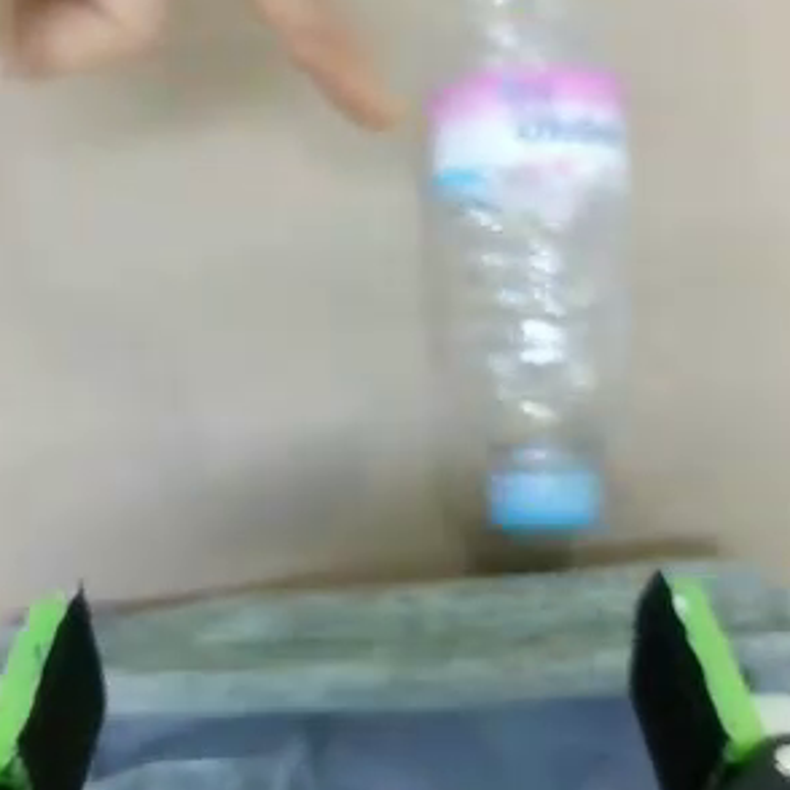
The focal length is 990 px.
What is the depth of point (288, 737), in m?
0.306
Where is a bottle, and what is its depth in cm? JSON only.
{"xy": [530, 141], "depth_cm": 26.8}
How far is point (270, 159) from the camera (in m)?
0.321
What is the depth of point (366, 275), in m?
0.317
